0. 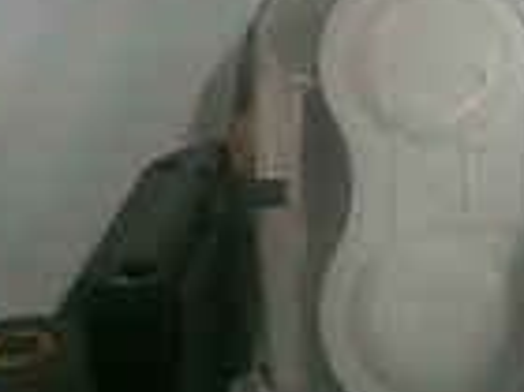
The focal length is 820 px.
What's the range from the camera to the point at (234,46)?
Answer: Approximately 11.9cm
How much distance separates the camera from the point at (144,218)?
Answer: Approximately 8.2cm
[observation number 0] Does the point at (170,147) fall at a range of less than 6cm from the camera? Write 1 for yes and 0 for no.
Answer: 0
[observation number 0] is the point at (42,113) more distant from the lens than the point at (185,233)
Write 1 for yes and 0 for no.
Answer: 1
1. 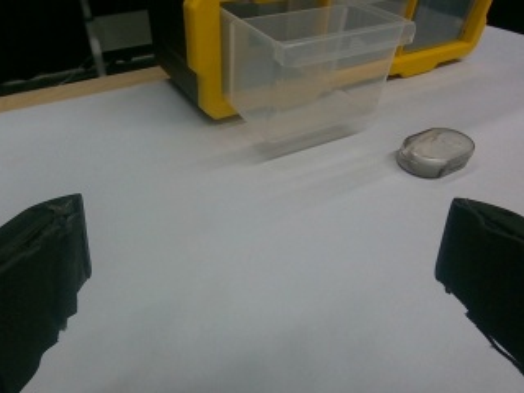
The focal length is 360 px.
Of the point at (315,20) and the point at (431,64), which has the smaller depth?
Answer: The point at (315,20)
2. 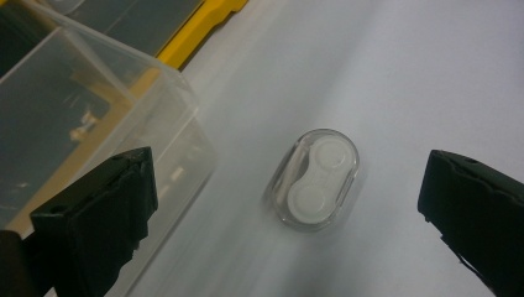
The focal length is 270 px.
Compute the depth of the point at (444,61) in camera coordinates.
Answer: Approximately 19.9cm
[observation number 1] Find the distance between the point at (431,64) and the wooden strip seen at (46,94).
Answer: Approximately 49.2cm
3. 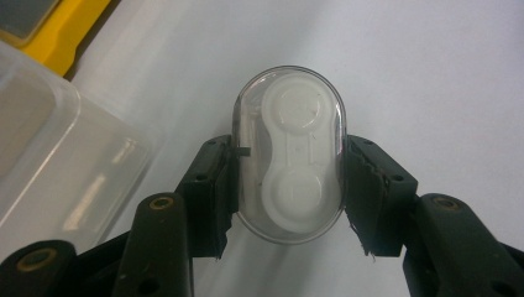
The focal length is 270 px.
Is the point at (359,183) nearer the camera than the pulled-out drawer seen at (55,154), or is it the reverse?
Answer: The point at (359,183)
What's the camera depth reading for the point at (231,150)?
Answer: Approximately 9.2cm
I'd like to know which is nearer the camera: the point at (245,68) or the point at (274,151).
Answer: The point at (274,151)
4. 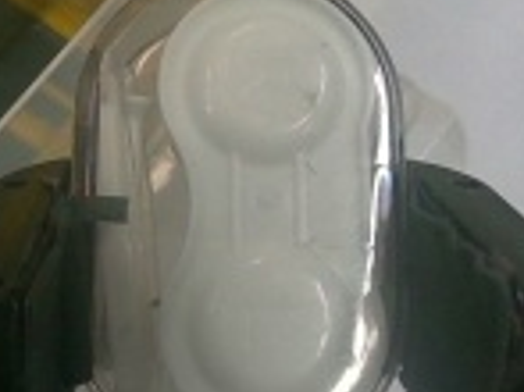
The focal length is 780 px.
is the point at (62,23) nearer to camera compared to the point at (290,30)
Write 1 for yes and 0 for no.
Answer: 0
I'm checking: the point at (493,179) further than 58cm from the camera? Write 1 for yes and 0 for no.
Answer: 0
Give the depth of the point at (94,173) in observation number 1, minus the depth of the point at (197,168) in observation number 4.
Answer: 20.4cm
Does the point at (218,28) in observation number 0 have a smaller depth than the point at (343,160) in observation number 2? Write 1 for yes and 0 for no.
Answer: 1
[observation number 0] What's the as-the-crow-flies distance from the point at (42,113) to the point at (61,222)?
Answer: Approximately 1.6cm
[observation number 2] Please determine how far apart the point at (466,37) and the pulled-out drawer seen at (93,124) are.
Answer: Approximately 28.5cm
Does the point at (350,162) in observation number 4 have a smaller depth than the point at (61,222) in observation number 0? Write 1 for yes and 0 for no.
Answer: 1
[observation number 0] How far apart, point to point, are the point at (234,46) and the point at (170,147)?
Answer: Approximately 1.7cm
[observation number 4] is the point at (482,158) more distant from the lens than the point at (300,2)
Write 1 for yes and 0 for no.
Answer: 1
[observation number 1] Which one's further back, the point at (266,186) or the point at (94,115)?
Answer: The point at (94,115)
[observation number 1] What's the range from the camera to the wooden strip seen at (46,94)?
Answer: Approximately 43.1cm
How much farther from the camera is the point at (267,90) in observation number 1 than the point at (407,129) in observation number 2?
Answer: 8.0cm
